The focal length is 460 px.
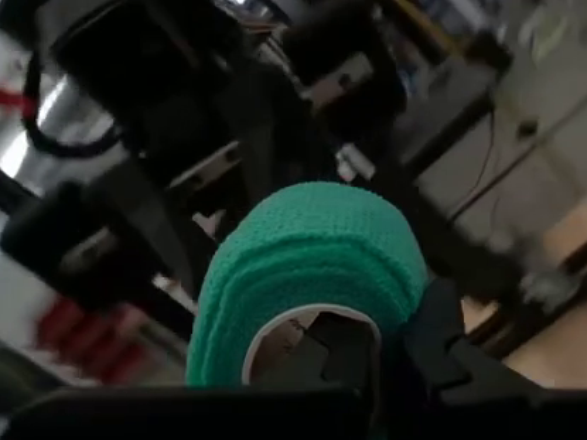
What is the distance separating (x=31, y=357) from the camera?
4.781m

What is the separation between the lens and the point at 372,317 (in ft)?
0.267

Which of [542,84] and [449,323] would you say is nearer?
[449,323]

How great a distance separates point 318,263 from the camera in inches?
3.43

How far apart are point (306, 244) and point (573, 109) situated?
2.903 metres

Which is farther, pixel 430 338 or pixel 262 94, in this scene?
pixel 262 94

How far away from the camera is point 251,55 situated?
0.674 ft

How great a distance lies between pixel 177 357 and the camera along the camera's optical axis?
126.10 inches

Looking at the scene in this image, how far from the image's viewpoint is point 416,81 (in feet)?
4.445

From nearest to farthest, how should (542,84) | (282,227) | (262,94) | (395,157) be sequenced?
1. (282,227)
2. (262,94)
3. (395,157)
4. (542,84)

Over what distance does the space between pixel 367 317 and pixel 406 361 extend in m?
0.011

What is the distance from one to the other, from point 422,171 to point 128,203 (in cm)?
86.9

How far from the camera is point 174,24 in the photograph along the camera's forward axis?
201 mm

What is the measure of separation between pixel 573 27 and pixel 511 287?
3404 millimetres

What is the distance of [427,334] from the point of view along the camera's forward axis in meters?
0.072

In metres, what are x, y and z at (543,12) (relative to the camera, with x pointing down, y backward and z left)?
(-1.630, -3.396, -1.962)

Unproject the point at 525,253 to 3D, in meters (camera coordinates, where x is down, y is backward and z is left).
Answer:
(0.058, -0.741, -0.393)

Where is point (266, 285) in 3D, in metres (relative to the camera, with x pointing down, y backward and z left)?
(0.013, -0.089, 0.005)

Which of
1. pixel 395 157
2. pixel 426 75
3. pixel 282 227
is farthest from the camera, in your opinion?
pixel 426 75

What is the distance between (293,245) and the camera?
90 mm

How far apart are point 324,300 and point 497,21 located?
4393 millimetres

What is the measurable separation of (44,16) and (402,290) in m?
0.197

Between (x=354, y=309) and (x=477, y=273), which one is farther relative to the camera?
(x=477, y=273)
